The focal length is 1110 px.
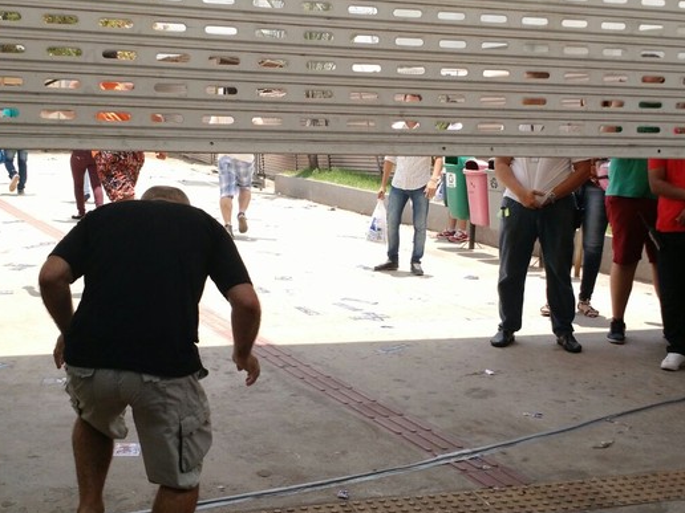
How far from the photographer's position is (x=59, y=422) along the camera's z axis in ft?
19.9

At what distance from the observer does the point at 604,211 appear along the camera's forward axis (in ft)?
30.6

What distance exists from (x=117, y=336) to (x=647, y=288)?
787 centimetres

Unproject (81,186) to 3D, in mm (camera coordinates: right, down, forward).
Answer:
(-3025, -815, 12884)

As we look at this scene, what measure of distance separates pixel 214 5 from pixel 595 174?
5482 mm

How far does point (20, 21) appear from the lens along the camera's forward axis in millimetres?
4432

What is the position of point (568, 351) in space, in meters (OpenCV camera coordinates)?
(1.65, 0.70, 8.03)

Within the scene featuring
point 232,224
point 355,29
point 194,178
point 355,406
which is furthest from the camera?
point 194,178

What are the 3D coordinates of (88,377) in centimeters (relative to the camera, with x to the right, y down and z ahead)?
(-90, 43, 392)

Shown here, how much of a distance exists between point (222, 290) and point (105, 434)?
2.34ft

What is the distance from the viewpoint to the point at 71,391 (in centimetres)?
407

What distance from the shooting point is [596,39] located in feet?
17.7

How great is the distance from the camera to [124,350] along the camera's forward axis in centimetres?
385

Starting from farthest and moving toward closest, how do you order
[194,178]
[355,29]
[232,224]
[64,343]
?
[194,178], [232,224], [355,29], [64,343]

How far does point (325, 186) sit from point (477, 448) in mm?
12922

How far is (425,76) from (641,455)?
7.69ft

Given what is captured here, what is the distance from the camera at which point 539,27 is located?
5285 mm

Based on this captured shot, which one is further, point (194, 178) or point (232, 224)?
point (194, 178)

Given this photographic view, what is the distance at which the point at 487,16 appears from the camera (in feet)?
17.0

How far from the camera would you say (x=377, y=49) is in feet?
16.4

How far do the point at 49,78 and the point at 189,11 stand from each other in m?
0.65

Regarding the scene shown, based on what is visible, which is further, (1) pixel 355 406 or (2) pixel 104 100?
(1) pixel 355 406

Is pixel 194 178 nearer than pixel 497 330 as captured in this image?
No
